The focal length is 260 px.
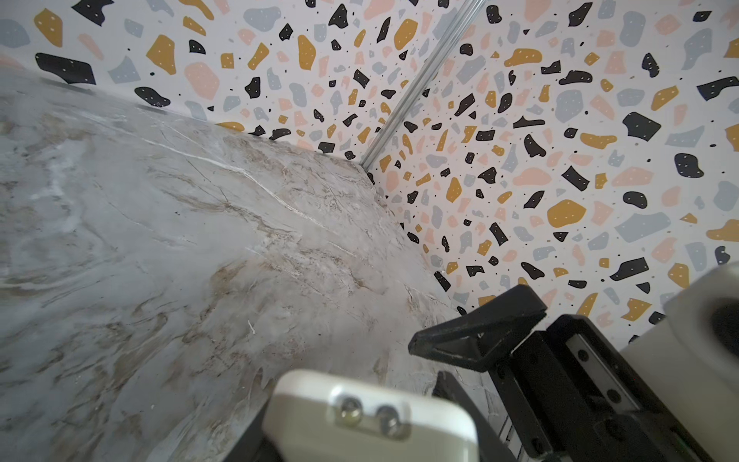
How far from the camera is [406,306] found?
1.744ft

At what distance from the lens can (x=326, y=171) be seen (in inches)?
26.55

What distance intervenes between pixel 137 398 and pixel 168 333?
5.7 cm

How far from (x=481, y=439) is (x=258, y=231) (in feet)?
1.359

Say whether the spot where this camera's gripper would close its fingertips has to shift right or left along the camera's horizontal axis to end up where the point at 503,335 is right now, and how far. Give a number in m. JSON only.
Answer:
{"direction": "right", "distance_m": 0.087}

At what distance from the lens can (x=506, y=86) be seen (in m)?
0.624

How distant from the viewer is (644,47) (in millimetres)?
485

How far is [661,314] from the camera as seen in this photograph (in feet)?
1.584

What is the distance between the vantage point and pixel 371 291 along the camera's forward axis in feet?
1.620

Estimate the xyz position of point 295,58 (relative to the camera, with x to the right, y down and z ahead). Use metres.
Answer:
(-0.144, -0.358, 0.538)

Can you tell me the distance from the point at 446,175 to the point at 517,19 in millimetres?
354

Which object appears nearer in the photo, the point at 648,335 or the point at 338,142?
the point at 648,335

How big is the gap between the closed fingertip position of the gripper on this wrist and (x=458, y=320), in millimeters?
78

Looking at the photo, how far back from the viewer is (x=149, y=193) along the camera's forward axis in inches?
13.74

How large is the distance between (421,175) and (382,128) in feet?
0.631

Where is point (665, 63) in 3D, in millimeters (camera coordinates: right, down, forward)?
(545, -304, 471)

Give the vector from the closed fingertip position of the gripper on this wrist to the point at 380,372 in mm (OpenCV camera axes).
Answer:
(25, 134, 302)

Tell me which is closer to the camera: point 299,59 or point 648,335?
point 648,335

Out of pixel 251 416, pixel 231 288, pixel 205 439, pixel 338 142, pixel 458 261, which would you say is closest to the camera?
pixel 205 439

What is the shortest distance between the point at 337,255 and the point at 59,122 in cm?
41.5

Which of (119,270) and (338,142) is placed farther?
(338,142)

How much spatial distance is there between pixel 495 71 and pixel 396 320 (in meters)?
0.608

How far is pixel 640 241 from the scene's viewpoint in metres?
0.498

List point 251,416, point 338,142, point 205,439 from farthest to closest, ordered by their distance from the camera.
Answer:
point 338,142, point 251,416, point 205,439

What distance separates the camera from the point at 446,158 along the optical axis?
2.370 feet

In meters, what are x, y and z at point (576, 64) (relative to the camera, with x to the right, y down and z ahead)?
(0.444, -0.350, 0.543)

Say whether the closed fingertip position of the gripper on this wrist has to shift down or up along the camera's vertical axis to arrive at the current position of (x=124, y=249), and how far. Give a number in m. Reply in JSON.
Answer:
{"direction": "up", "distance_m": 0.044}
